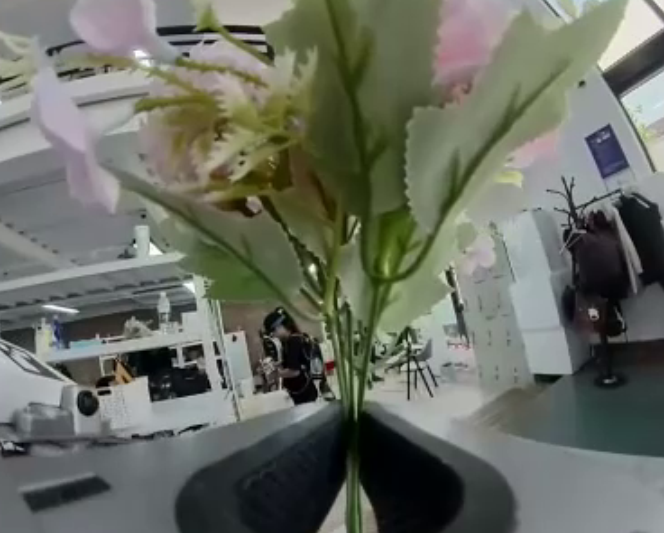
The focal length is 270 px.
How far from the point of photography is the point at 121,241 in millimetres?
3322

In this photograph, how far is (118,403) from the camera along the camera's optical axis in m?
1.09

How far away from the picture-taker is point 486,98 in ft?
0.25

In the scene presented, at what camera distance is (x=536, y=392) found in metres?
2.28

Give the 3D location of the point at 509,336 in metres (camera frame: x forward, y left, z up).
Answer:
(2.777, -2.079, -0.834)

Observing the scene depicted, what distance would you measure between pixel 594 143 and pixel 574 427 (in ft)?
8.47

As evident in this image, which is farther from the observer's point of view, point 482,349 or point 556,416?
point 482,349

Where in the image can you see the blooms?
(251,125)

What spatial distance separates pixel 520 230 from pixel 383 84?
3.19m

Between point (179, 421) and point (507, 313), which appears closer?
point (179, 421)

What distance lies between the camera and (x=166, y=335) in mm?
1342

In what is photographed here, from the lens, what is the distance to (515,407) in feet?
7.42

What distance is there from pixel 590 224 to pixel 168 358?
24.736 ft

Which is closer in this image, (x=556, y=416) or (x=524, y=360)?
(x=556, y=416)

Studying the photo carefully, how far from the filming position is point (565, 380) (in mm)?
2001

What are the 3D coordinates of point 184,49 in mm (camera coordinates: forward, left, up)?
(1917, 1343, 1926)

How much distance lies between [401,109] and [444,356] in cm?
489.0

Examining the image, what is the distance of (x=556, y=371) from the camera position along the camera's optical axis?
85.22 inches
